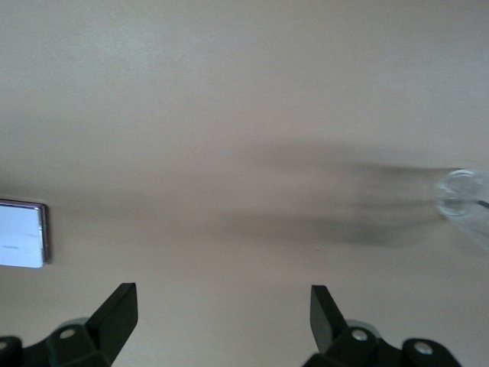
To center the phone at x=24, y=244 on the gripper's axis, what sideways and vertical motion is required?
left 27.0 cm, down 4.0 cm
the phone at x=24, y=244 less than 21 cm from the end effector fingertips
no
